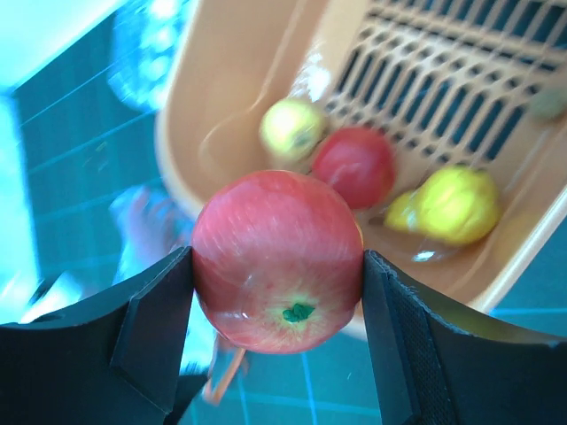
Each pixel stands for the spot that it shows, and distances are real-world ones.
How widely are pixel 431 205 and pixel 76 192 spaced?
64.2 centimetres

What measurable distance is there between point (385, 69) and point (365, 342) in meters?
0.288

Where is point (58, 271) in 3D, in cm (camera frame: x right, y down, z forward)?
(-46.7, 12.2, 70.7)

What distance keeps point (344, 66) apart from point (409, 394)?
33.2 centimetres

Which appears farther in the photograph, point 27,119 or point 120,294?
point 27,119

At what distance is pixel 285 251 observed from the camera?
0.393 feet

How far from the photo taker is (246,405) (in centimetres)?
47.5

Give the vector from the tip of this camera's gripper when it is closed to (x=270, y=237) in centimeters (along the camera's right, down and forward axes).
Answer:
(-0.2, -0.9, -2.9)

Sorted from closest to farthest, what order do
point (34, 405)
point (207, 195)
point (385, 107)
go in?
point (34, 405), point (207, 195), point (385, 107)

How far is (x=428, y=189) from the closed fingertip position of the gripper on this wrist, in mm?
167

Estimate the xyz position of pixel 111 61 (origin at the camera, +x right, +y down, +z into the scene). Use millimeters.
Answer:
(-292, -254, 578)

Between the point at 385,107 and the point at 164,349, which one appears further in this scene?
the point at 385,107

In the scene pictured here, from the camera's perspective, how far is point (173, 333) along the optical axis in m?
0.106

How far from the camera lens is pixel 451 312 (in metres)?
0.079

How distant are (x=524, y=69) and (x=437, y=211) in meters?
0.141

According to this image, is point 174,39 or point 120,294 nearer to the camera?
point 120,294

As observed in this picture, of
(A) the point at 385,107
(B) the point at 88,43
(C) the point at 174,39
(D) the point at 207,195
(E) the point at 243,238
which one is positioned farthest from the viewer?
(B) the point at 88,43

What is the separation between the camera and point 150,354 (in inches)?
3.48

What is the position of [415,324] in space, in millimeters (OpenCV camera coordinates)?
(31, 26, 80)

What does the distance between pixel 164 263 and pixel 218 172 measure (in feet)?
0.663

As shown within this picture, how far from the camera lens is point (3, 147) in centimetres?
72.7

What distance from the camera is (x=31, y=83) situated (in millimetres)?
715

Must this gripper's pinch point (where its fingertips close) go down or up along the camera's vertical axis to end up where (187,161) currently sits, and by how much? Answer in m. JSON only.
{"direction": "up", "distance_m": 0.060}

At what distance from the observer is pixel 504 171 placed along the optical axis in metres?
0.285

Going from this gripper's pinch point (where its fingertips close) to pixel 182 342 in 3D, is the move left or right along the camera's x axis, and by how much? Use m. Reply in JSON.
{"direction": "left", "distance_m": 0.032}

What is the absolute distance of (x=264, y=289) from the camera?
12.1cm

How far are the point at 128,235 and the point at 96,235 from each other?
0.115 m
